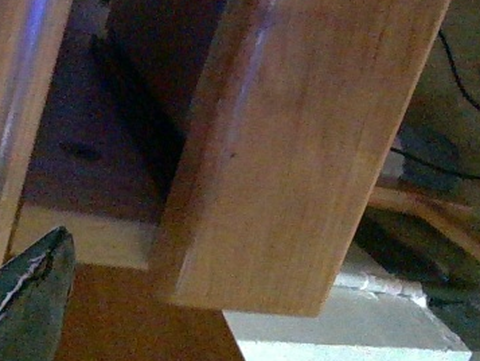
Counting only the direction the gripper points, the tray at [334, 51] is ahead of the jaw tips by 1.5 inches.
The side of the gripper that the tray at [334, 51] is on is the right.
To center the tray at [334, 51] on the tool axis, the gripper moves 0.5 inches to the right and 1.0 inches up.
